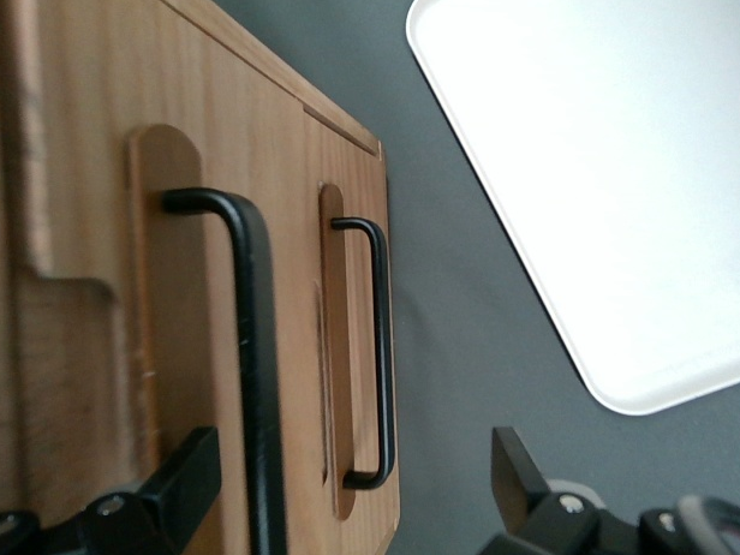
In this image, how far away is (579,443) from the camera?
37.2cm

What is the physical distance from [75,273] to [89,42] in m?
0.064

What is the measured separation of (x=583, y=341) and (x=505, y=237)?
104 mm

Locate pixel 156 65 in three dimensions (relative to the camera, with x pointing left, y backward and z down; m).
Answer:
(0.070, -0.151, -0.069)

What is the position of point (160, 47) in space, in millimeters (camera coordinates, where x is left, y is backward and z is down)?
(69, -153, -76)

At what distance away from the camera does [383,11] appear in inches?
15.81

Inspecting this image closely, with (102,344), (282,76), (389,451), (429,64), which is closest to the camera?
(102,344)

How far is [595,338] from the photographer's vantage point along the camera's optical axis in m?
0.362

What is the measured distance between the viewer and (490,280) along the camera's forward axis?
0.388 meters

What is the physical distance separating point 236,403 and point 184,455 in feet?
0.173

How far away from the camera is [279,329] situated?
216 mm

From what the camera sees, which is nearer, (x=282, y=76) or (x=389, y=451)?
(x=282, y=76)

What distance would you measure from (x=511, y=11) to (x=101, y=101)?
1.143ft

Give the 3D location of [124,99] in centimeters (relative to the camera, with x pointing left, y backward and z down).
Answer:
(7.3, -13.7, -5.3)

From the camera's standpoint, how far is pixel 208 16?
181 mm

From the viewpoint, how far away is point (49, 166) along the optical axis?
11.4 cm

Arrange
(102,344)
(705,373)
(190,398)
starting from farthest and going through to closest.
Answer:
(705,373) > (190,398) > (102,344)

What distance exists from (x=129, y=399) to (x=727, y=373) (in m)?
0.392

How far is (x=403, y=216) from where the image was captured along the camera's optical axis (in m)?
0.409

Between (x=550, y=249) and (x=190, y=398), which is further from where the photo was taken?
(x=550, y=249)

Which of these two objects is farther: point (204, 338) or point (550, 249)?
point (550, 249)

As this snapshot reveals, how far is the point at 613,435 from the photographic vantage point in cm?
36.3

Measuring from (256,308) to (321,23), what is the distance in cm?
37.3
